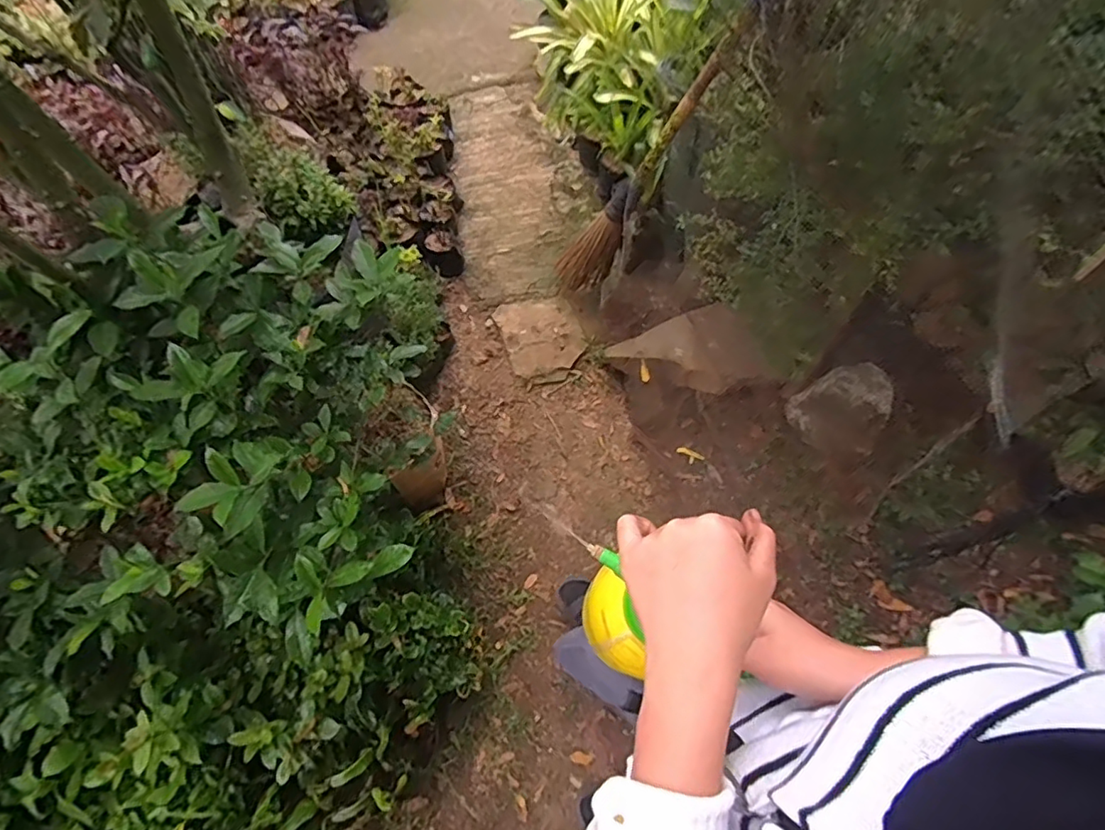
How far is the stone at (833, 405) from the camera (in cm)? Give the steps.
Opposite edges: (784, 411), (892, 411)
True size ≈ 27.2 cm
Apparent size = 892 − 784 = 108 px
Focal length ≈ 570 px
Depth = focal length × true size / apparent size = 570 × 27.2 / 108 = 143.6 cm
